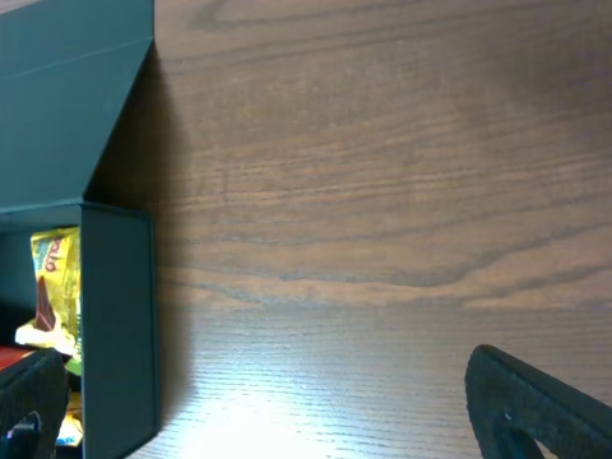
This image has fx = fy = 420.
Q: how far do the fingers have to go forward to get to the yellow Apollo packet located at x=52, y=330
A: About 19.2 centimeters
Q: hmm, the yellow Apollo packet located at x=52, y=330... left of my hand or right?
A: Left
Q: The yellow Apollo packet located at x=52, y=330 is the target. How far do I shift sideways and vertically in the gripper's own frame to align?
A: 16.7 centimeters left, then 14.0 centimeters down
